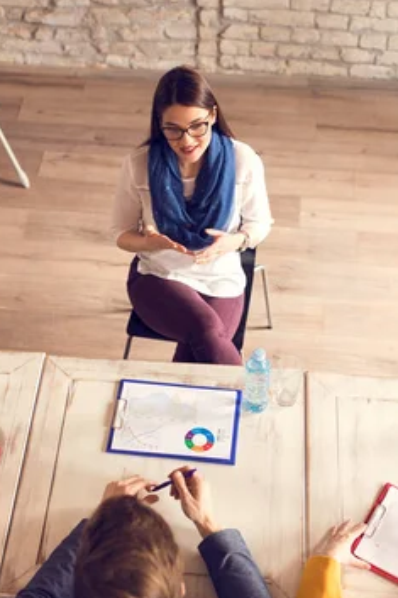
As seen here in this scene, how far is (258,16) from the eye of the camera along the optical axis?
13.9 feet

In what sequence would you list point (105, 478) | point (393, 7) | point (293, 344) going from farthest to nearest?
point (393, 7)
point (293, 344)
point (105, 478)

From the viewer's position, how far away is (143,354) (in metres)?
3.44

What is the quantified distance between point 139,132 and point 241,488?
8.53 feet

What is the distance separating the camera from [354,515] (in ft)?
6.81

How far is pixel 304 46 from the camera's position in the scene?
14.3ft

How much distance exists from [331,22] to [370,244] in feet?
3.95

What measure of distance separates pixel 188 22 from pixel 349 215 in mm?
1312

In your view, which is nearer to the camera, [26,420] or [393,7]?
[26,420]

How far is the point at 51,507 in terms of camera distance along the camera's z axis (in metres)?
2.08

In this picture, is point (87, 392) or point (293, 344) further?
point (293, 344)

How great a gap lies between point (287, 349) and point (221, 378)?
112 centimetres

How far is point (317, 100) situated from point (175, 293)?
2.05m

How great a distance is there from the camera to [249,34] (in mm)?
4325

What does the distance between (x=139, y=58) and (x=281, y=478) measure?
2965mm

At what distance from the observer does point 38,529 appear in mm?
2040

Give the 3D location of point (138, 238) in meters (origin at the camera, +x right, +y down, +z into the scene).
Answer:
(-0.21, -0.21, 2.83)

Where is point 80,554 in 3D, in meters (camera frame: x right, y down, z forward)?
(-0.24, 0.51, 1.61)

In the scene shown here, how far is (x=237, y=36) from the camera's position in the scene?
434cm

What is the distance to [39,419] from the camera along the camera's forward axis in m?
2.27

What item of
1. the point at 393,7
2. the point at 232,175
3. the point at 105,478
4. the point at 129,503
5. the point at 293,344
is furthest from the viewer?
the point at 393,7

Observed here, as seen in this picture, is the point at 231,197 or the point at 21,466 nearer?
the point at 21,466

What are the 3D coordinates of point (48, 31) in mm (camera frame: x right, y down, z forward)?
(-792, -1399, 4453)
